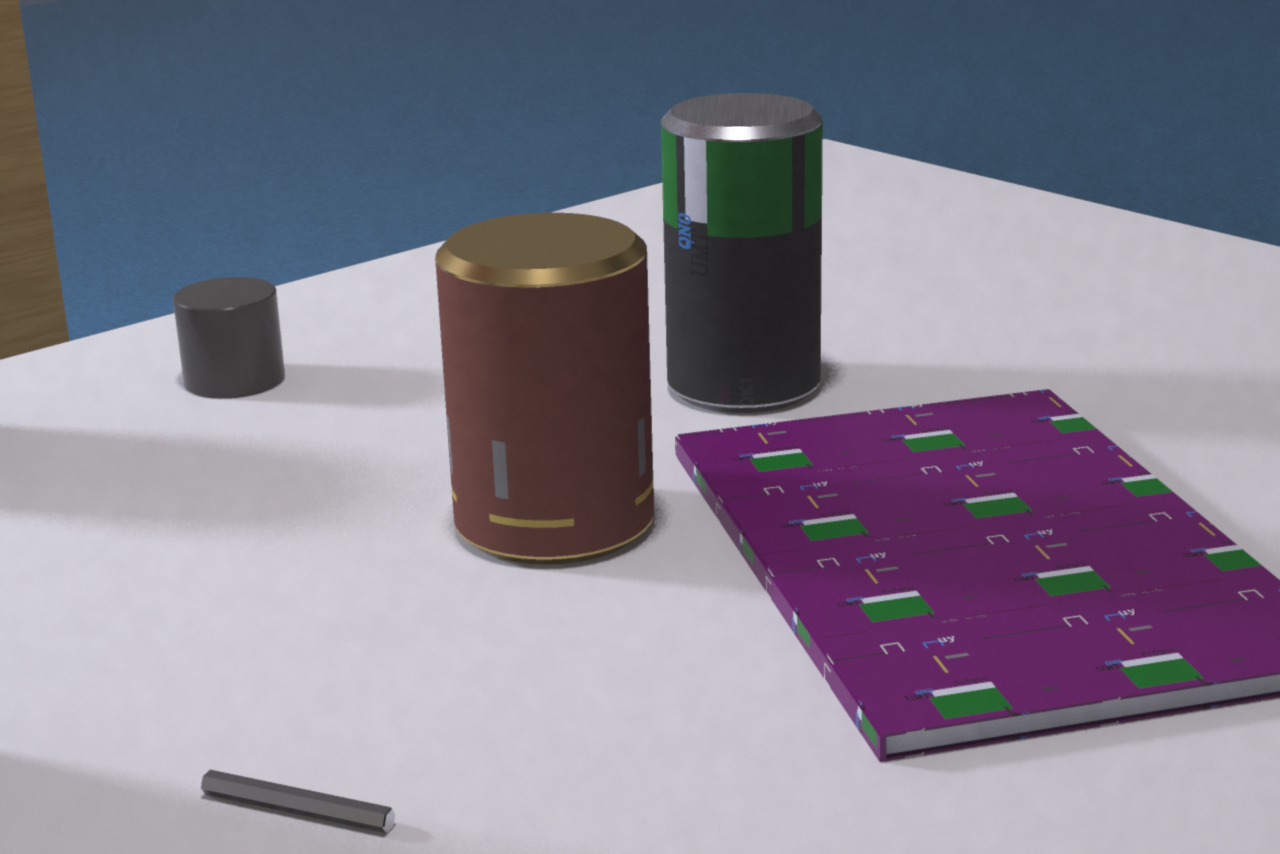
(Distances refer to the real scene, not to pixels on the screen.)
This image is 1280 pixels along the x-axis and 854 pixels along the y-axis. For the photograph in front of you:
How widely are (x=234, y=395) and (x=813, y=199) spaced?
0.264m

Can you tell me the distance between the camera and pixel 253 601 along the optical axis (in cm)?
68.0

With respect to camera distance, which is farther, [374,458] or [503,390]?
[374,458]

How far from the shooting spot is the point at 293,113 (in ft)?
12.969

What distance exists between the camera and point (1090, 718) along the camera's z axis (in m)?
0.590

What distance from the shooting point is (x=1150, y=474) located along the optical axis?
2.408 ft

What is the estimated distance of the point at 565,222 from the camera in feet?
2.315

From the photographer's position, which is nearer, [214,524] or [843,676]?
[843,676]

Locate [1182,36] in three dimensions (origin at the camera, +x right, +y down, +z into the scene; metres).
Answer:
(1.210, -0.871, 4.393)

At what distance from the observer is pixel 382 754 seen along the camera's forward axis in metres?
0.587

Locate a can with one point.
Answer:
(547, 385)

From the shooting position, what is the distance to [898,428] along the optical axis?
781 mm

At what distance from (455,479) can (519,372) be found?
5.9 centimetres

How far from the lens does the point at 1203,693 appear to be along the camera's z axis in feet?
1.959

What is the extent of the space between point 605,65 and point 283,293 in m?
3.376

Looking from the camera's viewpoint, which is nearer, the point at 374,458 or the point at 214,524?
the point at 214,524

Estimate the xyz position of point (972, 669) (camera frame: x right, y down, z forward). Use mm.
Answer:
(102, 74, 605)

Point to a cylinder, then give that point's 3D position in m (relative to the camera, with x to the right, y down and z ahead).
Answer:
(229, 337), at (-0.176, -0.038, 0.845)

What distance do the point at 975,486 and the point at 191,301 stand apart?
34.8 cm
